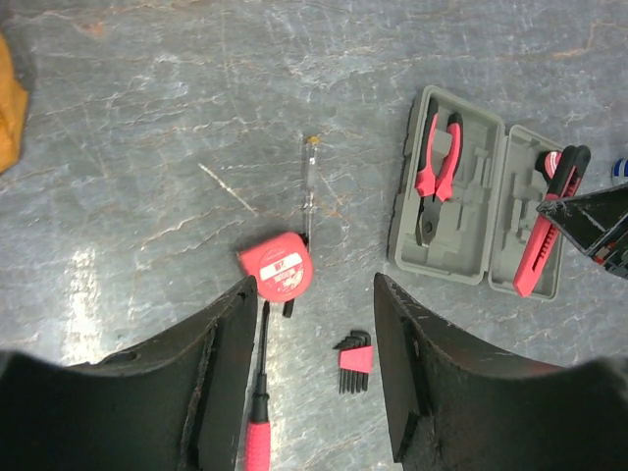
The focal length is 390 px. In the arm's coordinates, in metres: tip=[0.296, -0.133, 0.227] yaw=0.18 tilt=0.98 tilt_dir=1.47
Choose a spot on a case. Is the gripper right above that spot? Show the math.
Case: pixel (489, 215)
Spot straight below the gripper: (223, 272)
Gap right in the image ≈ 0.296 m
Gap up in the image ≈ 0.062 m
Image right, in the arm's axes = (cos(yaw), sin(yaw)) = (cos(0.18), sin(0.18)) = (0.984, 0.179)
Image up, in the arm's axes = (-sin(yaw), cos(yaw)) = (-0.179, 0.984)
Move = gap right × image right + gap up × image up = 0.296 × (0.984, 0.179) + 0.062 × (-0.179, 0.984) = (0.280, 0.114) m
Goal = tip + move = (0.296, -0.133) + (0.280, 0.114) = (0.576, -0.019) m
Distance to move = √(0.280² + 0.114²) = 0.302 m
Lined up (within 0.02 m)? 0.302 ≥ 0.02, so no
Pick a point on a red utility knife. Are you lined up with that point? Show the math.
Red utility knife: pixel (574, 159)
Spot straight below the gripper: (223, 272)
Gap right in the image ≈ 0.313 m
Gap up in the image ≈ 0.108 m
Image right, in the arm's axes = (cos(yaw), sin(yaw)) = (cos(0.18), sin(0.18)) = (0.984, 0.179)
Image up, in the arm's axes = (-sin(yaw), cos(yaw)) = (-0.179, 0.984)
Move = gap right × image right + gap up × image up = 0.313 × (0.984, 0.179) + 0.108 × (-0.179, 0.984) = (0.289, 0.162) m
Goal = tip + move = (0.296, -0.133) + (0.289, 0.162) = (0.585, 0.029) m
Distance to move = √(0.289² + 0.162²) = 0.331 m
Lined up (within 0.02 m)? 0.331 ≥ 0.02, so no
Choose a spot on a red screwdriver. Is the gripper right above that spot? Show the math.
Red screwdriver: pixel (258, 431)
Spot straight below the gripper: (223, 272)
Gap right in the image ≈ 0.029 m
Gap up in the image ≈ -0.141 m
Image right, in the arm's axes = (cos(yaw), sin(yaw)) = (cos(0.18), sin(0.18)) = (0.984, 0.179)
Image up, in the arm's axes = (-sin(yaw), cos(yaw)) = (-0.179, 0.984)
Move = gap right × image right + gap up × image up = 0.029 × (0.984, 0.179) + (-0.141) × (-0.179, 0.984) = (0.054, -0.134) m
Goal = tip + move = (0.296, -0.133) + (0.054, -0.134) = (0.350, -0.267) m
Distance to move = √(0.054² + (-0.134)²) = 0.144 m
Lined up (within 0.02 m)? 0.144 ≥ 0.02, so no
